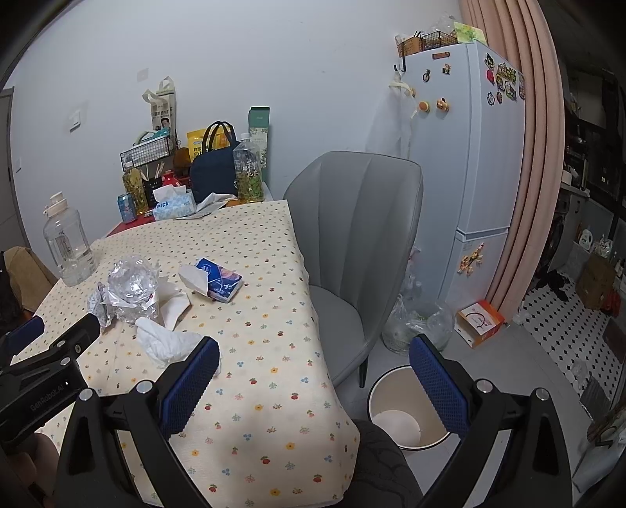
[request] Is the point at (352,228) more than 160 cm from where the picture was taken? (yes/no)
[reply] No
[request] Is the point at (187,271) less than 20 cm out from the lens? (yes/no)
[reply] No
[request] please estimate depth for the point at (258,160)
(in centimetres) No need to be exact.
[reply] 69 cm
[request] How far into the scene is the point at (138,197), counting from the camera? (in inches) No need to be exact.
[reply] 30 in
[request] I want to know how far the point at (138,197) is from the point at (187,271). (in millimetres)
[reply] 772 mm
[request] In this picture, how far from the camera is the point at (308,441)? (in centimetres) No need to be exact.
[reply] 17 cm
